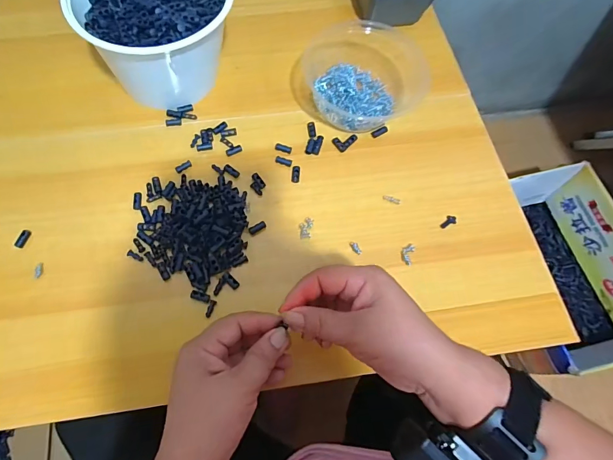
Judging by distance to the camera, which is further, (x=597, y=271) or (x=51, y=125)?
(x=597, y=271)

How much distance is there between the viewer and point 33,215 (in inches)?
14.83

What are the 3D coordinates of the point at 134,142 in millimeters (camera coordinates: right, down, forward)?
(-198, -100, 418)

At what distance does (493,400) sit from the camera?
264 millimetres

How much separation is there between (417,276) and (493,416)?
6.22 inches

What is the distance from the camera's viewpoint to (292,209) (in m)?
0.415

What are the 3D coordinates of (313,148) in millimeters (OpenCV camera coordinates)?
(6, -95, 443)

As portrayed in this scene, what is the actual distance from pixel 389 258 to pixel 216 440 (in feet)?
0.782

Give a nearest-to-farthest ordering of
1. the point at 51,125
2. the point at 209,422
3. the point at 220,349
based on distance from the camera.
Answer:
the point at 209,422 < the point at 220,349 < the point at 51,125

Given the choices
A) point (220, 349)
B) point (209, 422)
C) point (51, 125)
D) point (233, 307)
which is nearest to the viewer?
point (209, 422)

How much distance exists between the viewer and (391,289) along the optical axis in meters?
0.286

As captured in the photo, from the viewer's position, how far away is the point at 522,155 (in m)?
1.108

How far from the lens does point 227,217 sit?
38.9cm

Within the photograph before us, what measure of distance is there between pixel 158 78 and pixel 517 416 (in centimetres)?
43.6

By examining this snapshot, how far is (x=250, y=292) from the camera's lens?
37.9cm

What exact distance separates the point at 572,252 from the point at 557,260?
1.66 inches

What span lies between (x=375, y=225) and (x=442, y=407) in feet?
0.627

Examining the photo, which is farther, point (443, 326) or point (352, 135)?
point (352, 135)

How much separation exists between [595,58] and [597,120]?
20.3 centimetres

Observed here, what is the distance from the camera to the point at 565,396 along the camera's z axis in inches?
34.84

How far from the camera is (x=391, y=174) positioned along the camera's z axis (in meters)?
0.446

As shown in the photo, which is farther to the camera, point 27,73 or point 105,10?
point 27,73

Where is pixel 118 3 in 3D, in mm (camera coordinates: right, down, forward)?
(-201, -243, 383)
